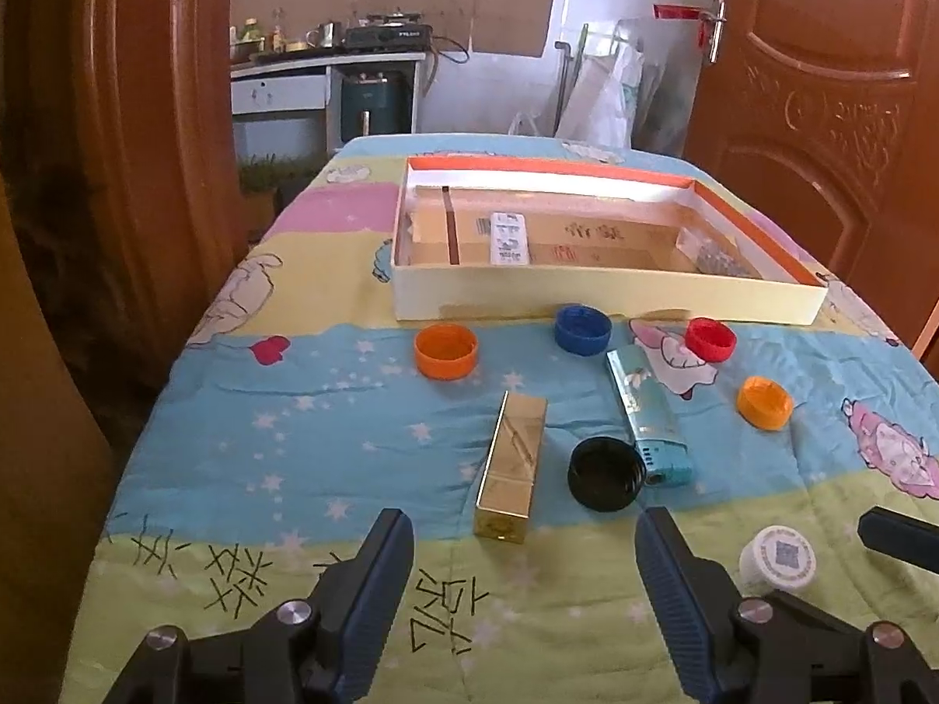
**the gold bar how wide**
~1.9 cm

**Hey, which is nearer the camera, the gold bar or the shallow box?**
the gold bar

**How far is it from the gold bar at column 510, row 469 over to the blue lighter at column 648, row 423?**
~7.0 cm

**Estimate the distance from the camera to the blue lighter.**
~20.3 cm

